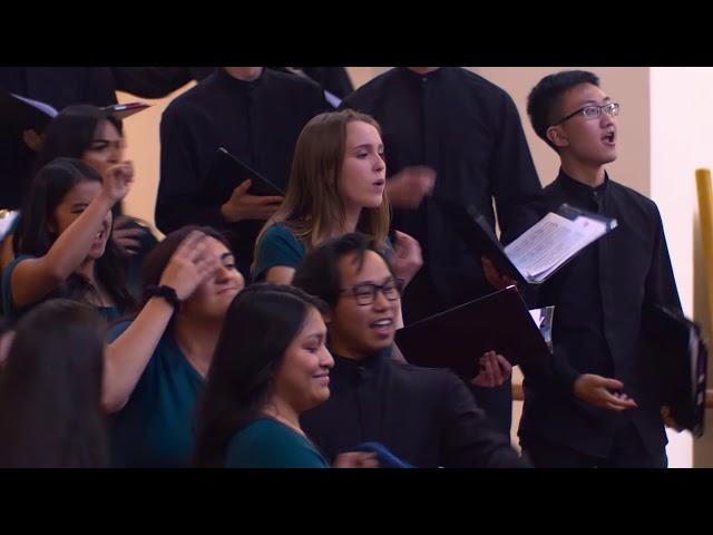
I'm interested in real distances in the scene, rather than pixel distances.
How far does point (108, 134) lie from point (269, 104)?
0.58 m

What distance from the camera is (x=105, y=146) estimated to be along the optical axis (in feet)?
23.2

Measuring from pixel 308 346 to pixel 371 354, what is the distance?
51cm

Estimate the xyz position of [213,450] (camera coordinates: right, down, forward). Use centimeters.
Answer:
(-24, 31, 479)

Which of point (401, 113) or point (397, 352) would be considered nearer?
point (397, 352)

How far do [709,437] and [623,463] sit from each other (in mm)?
2490

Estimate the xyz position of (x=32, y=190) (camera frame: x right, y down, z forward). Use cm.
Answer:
(-76, -18, 661)

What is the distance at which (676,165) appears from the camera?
10.1m

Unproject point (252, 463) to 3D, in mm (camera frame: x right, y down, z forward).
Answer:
(-173, 325, 4660)

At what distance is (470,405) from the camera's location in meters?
5.28

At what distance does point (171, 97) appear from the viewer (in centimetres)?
1094

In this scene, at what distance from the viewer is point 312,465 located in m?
4.64

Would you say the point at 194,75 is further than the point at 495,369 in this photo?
Yes

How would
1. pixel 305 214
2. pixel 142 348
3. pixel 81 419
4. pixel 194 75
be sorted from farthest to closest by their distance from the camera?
pixel 194 75 > pixel 305 214 > pixel 142 348 > pixel 81 419

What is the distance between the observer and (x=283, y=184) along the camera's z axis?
7473 mm

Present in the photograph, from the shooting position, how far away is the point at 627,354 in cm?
711

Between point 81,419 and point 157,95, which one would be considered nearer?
point 81,419

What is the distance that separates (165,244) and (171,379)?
0.35 m

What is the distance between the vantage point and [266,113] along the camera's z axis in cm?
748

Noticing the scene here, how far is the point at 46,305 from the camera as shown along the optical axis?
461cm

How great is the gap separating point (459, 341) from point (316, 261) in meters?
0.52

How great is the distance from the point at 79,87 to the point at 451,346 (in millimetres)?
2463

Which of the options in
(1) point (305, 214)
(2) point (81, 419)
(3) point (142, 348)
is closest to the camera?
(2) point (81, 419)
